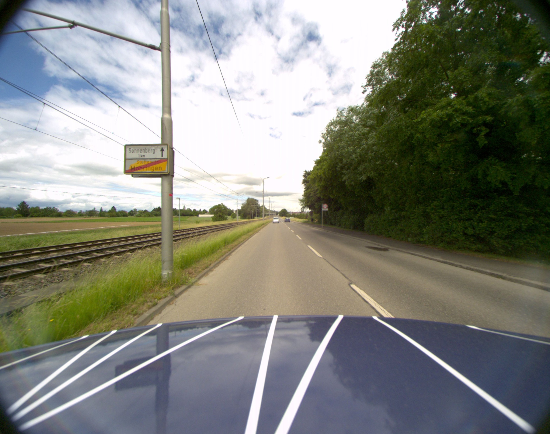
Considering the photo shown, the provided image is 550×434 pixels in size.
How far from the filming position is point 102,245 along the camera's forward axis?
37.1ft

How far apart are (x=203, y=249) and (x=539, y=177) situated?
1240cm

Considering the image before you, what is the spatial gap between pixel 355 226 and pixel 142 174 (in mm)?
21527

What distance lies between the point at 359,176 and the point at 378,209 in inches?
176

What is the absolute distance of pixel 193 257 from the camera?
6370 mm

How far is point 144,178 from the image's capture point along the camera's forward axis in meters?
4.09

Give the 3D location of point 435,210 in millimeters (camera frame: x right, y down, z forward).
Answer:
(7711, -404, 9335)

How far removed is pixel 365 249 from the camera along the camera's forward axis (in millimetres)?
9948

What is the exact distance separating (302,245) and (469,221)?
288 inches

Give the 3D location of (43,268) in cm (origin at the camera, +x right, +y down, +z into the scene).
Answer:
(-817, 174, 678)

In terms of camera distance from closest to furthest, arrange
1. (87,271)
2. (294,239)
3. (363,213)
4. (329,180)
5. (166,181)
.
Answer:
(166,181)
(87,271)
(294,239)
(329,180)
(363,213)

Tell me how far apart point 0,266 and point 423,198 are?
1824 centimetres

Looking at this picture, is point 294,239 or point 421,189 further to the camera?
point 294,239

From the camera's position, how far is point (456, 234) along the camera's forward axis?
330 inches

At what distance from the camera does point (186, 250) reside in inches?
233

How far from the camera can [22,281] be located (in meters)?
5.27

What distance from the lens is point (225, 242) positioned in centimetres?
987

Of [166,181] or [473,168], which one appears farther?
[473,168]

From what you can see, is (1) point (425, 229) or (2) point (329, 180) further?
(2) point (329, 180)

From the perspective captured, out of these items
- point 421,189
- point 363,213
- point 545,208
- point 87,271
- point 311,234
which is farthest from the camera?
point 363,213

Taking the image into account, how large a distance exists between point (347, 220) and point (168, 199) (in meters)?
22.5

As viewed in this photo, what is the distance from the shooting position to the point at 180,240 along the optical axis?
13.8 m

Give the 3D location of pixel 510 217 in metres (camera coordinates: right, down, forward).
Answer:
(9.40, -0.05, 7.75)
